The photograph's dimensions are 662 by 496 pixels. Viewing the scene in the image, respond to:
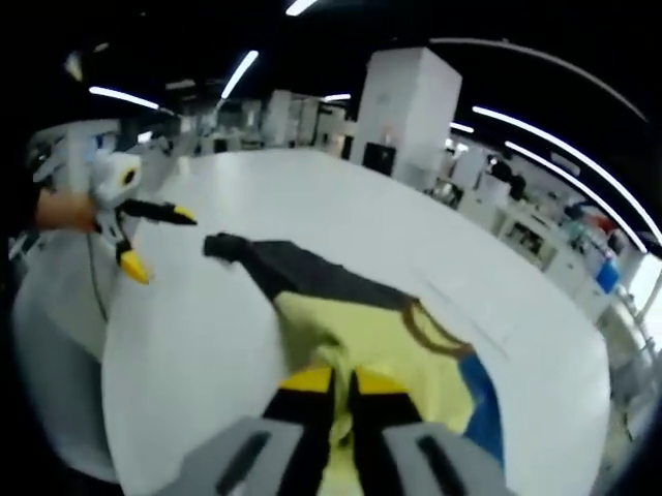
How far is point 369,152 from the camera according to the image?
2.454 meters

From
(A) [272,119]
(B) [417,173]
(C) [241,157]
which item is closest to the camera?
(C) [241,157]

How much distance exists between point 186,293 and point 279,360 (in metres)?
0.186

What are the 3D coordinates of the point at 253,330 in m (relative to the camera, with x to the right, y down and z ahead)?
(-0.109, 0.080, 0.257)

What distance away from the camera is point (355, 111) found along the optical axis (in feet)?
8.919

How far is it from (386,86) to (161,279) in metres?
3.254

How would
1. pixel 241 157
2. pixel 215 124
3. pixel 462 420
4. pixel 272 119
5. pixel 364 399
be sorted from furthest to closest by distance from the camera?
pixel 272 119 → pixel 215 124 → pixel 241 157 → pixel 462 420 → pixel 364 399

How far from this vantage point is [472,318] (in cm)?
33.6

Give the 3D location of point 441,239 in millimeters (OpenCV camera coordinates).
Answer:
(303, -87, 589)

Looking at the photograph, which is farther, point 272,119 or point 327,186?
point 272,119

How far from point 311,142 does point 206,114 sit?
3.260 meters

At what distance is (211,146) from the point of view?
150.05 inches

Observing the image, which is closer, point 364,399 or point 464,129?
point 364,399

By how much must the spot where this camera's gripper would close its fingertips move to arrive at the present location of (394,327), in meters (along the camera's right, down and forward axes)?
(0.069, 0.029, 0.168)

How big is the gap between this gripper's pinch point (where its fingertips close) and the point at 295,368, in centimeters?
13.0

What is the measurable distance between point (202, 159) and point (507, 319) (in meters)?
1.709

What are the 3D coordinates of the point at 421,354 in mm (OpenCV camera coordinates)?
(111, 116, 260)

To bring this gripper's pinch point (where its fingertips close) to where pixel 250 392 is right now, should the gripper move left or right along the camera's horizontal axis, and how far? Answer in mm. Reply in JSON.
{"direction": "left", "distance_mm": 105}

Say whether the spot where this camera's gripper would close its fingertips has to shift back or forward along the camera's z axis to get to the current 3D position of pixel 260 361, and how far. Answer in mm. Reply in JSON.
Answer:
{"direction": "forward", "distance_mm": 96}

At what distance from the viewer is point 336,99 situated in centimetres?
482.2

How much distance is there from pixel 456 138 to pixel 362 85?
3800 millimetres

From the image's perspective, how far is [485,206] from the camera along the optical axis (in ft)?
5.747

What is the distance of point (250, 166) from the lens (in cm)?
96.0

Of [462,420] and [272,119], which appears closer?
[462,420]

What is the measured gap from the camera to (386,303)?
33.2 centimetres

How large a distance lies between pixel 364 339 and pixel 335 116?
21.751 feet

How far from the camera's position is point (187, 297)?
10.71 inches
